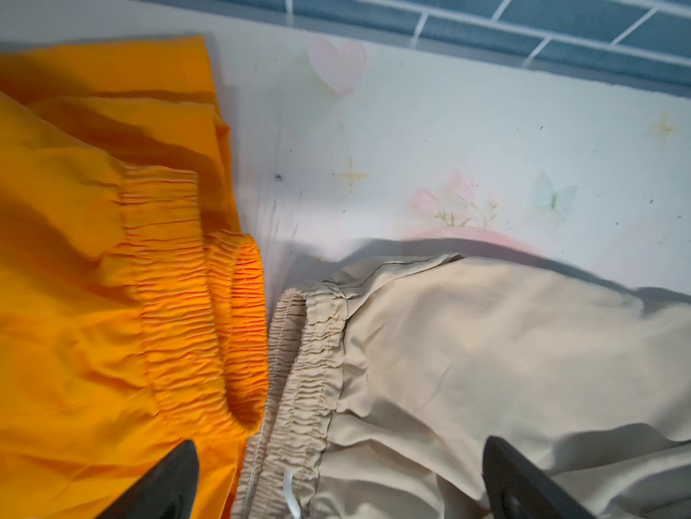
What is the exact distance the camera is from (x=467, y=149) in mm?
281

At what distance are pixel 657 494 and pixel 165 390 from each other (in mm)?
432

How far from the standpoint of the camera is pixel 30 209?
0.168 metres

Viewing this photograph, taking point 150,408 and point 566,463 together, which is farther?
point 566,463

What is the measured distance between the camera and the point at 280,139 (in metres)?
0.252

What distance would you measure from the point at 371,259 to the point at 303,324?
0.077 metres

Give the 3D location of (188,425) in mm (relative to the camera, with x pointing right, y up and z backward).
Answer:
(-96, -95, -171)

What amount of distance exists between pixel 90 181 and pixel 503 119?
333 mm

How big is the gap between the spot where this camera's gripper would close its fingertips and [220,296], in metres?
0.132

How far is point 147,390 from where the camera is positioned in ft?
0.543

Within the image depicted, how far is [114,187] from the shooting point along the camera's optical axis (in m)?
0.168

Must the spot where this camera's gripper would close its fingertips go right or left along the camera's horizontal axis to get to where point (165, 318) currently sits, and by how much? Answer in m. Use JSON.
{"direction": "left", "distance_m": 0.106}

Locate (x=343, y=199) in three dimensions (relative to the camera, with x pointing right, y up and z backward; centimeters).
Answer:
(-0.2, 4.6, -25.4)

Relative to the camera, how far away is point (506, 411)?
0.253 meters

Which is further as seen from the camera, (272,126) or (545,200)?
(545,200)

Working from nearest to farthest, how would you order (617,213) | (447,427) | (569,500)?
(569,500) < (447,427) < (617,213)

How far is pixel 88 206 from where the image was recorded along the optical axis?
16.5cm

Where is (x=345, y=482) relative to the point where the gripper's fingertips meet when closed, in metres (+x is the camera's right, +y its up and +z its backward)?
(0.003, -0.110, -0.134)

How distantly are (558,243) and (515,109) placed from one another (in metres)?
0.128

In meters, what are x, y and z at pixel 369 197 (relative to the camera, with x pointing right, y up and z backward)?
(0.020, 0.049, -0.258)

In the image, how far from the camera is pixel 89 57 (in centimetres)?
22.7

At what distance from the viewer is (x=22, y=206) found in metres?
0.168

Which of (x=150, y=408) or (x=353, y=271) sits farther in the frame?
(x=353, y=271)

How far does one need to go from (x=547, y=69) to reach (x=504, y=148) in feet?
0.312

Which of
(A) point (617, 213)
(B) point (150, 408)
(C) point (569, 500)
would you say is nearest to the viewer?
(C) point (569, 500)

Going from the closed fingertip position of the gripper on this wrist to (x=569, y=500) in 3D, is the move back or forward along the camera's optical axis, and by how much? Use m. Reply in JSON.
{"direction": "back", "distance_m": 0.027}

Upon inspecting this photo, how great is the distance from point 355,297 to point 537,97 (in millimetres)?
260
